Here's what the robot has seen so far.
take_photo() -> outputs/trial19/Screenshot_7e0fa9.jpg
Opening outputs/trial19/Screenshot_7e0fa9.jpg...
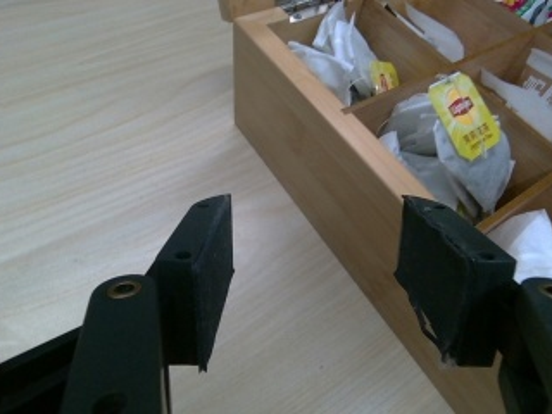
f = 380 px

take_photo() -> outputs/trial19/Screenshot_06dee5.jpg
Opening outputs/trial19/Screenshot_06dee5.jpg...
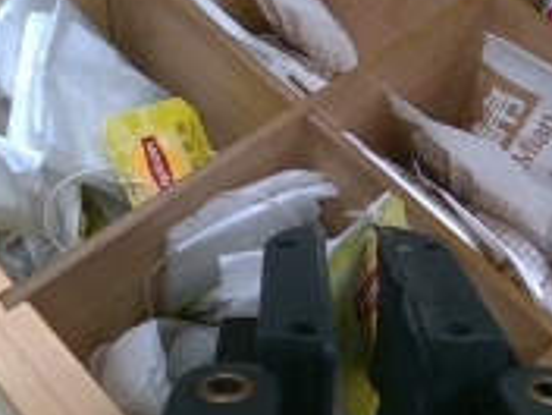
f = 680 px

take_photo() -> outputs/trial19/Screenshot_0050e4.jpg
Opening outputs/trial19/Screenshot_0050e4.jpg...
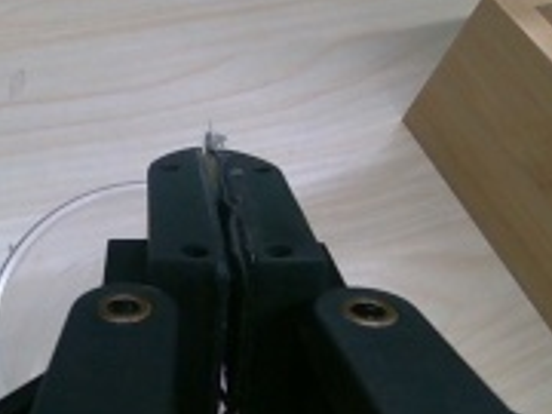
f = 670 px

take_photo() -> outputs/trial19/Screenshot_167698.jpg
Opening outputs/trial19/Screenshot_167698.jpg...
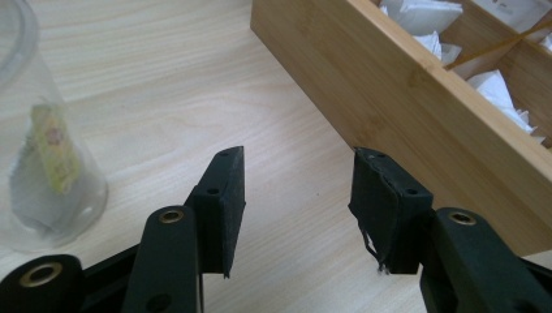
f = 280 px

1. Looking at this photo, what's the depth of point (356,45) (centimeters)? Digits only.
15.3
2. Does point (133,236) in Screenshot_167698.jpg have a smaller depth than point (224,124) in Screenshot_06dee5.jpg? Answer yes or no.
Yes.
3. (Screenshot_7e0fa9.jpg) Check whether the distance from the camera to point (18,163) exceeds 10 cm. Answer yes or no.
Yes.
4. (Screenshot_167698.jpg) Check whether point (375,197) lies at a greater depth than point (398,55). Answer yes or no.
No.
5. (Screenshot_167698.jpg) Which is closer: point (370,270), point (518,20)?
point (370,270)
